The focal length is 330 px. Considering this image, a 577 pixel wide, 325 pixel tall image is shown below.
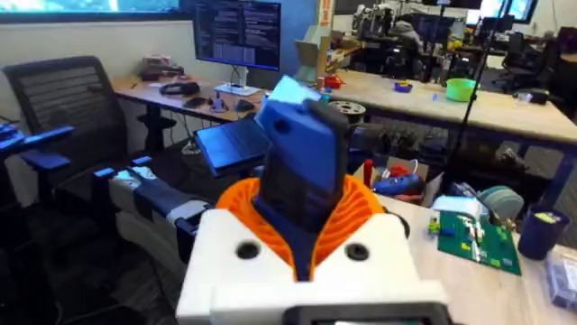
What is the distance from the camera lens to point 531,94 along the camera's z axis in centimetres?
228.8

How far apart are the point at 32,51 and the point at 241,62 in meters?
1.090

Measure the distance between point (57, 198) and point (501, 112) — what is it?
245.3 cm

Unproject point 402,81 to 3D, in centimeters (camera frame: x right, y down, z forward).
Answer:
(78.8, -53.1, 239.1)

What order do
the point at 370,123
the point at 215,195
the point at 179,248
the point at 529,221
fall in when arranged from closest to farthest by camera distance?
the point at 179,248, the point at 529,221, the point at 215,195, the point at 370,123

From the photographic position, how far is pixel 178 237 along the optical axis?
16.86 inches

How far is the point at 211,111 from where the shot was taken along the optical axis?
5.427 feet

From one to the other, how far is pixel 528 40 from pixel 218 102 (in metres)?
6.824

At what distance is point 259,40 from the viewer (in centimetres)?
180.1

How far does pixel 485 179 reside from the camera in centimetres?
193.5

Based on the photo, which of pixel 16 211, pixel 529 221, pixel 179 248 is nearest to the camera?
pixel 179 248

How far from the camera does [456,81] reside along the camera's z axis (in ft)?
7.381

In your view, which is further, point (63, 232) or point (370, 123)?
point (370, 123)

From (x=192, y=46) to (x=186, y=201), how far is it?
2.503 m

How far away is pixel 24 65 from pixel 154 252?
4.826ft

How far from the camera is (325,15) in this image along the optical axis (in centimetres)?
267.2

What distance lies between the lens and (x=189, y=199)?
0.468 m

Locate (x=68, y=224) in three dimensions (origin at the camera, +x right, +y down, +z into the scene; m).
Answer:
(-1.334, 0.409, 1.948)

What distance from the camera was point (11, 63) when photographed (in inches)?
65.59

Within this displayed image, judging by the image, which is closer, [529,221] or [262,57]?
[529,221]

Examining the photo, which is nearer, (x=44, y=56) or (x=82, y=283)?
(x=82, y=283)

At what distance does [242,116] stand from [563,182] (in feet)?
5.721

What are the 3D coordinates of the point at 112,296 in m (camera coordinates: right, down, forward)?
(-0.845, 0.658, 1.534)
